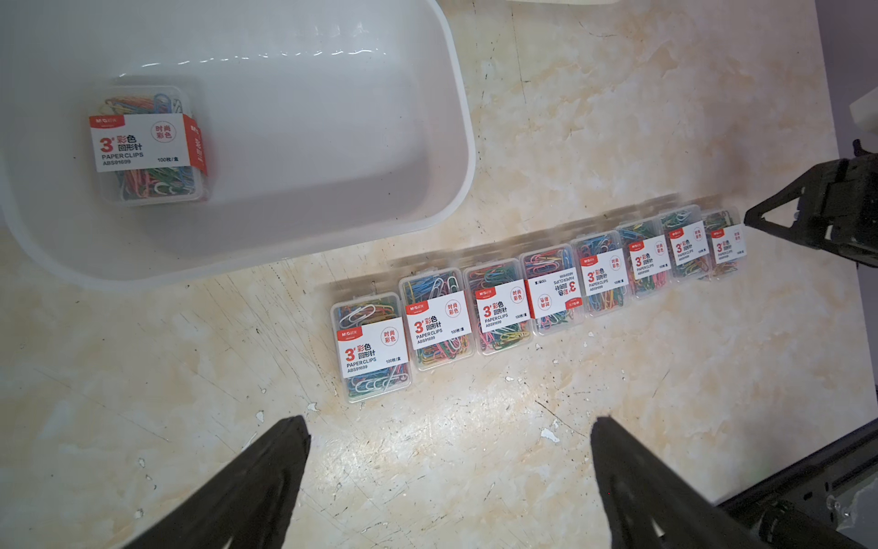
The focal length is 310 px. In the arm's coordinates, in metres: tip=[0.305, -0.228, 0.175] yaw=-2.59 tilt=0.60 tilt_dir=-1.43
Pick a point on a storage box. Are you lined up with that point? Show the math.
Storage box: at (468, 157)
Where the gripper would land if lowered vertically: (393, 351)
Gap right in the picture: about 0.043 m
Gap up in the picture: about 0.125 m
Picture right, in the arm's axes = (cos(yaw), sin(yaw)) = (cos(-2.59), sin(-2.59)) = (-0.852, -0.524)
Picture up, in the arm's axes = (-sin(yaw), cos(yaw)) = (0.524, -0.852)
Move = gap right * picture right + gap up * picture up = 0.043 * (-0.852, -0.524) + 0.125 * (0.524, -0.852) = (0.029, -0.129) m
New position = tip + move = (0.305, -0.228) + (0.029, -0.129) = (0.334, -0.357) m
Length of the move = sqrt(0.029^2 + (-0.129)^2) = 0.132 m
Lined up (within 0.02 m)? 0.132 >= 0.02, so no
